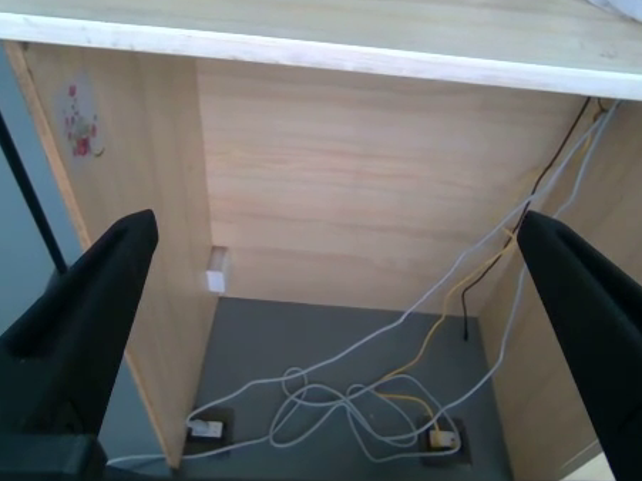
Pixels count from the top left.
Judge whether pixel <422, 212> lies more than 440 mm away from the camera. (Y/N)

Y

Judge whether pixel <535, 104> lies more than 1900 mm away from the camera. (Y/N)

N

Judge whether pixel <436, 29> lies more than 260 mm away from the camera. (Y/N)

Y

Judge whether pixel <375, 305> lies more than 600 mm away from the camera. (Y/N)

Y

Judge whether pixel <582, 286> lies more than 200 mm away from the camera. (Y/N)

N

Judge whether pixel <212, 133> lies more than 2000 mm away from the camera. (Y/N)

N

